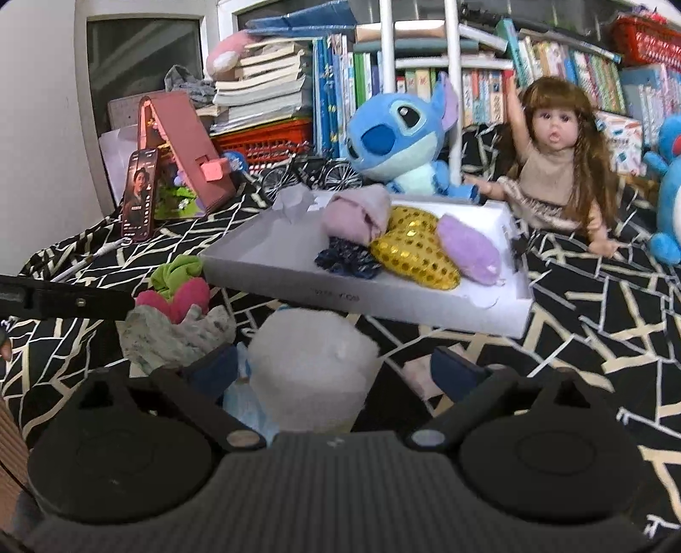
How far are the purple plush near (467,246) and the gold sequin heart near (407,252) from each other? Between the purple plush near (467,246) and the gold sequin heart near (407,252), the distance is 1.9 in.
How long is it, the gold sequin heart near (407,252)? Based on the photo, the length of the gold sequin heart near (407,252) is estimated at 3.0 in.
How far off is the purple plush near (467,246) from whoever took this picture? The purple plush near (467,246) lies at roughly 9.4 in from the camera.
